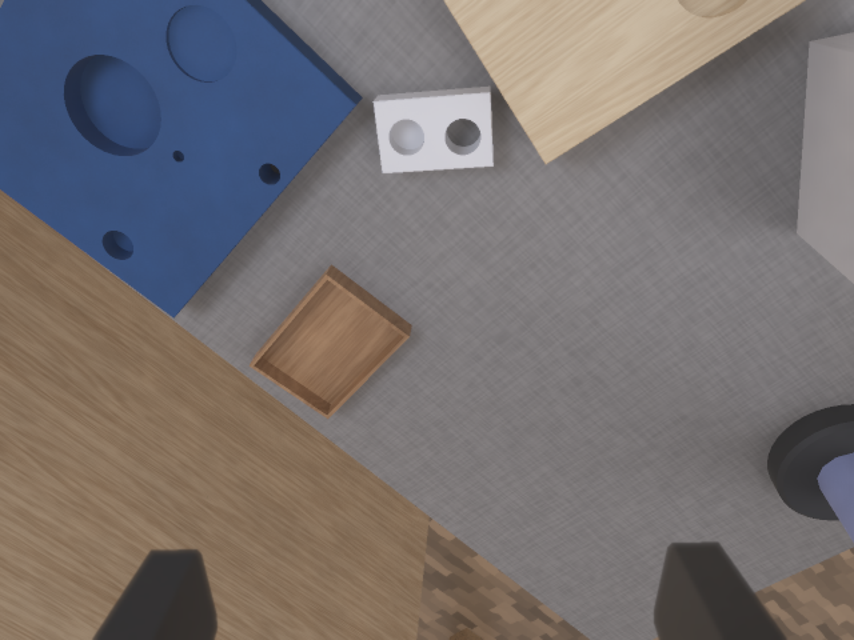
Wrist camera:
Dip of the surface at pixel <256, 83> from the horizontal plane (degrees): 0°
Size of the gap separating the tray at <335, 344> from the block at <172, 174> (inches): 2.0 in
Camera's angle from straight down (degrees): 30°
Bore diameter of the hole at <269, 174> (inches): 0.5 in
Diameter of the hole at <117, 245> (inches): 0.8 in
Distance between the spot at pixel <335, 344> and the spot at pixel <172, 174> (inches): 5.8 in
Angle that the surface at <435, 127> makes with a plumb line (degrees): 90°
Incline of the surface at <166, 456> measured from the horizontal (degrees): 90°
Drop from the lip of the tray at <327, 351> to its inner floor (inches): 0.5 in
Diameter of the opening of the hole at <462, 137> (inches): 0.8 in
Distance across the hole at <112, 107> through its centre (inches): 2.1 in
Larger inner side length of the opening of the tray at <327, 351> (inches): 3.4 in
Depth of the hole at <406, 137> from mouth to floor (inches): 0.5 in
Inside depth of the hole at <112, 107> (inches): 0.6 in
